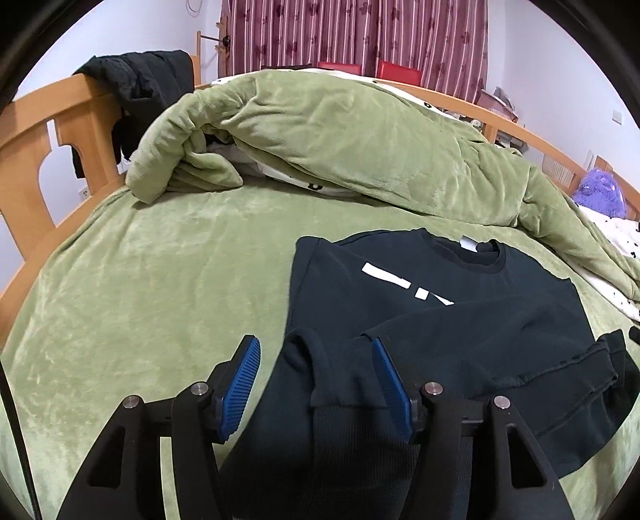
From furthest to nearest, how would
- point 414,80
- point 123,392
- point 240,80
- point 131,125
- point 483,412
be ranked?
1. point 414,80
2. point 131,125
3. point 240,80
4. point 123,392
5. point 483,412

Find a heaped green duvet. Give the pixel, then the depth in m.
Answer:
(359, 139), 0.412 m

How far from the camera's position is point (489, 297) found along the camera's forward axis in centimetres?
27.3

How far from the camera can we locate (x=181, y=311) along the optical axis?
251 millimetres

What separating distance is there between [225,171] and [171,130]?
148 mm

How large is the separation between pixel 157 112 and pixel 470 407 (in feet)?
2.212

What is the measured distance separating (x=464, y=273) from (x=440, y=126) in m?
0.455

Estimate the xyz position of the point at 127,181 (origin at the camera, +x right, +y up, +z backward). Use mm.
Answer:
(-390, 198, -367)

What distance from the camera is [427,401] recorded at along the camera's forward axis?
7.0cm

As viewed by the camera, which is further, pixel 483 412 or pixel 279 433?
pixel 279 433

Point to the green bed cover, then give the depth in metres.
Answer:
(160, 288), 0.274 metres

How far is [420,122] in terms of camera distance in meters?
0.464

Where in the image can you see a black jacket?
(147, 80)

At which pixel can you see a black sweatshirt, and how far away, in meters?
(399, 288), 0.259 meters

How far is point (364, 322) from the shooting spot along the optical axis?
23.1 cm

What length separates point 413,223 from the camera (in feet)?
1.318

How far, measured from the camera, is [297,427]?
0.144 meters

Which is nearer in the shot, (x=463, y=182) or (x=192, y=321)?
(x=192, y=321)

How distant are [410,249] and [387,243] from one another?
35 millimetres

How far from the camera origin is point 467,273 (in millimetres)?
305

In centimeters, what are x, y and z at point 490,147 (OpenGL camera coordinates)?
(45.3, 34.1, -45.3)
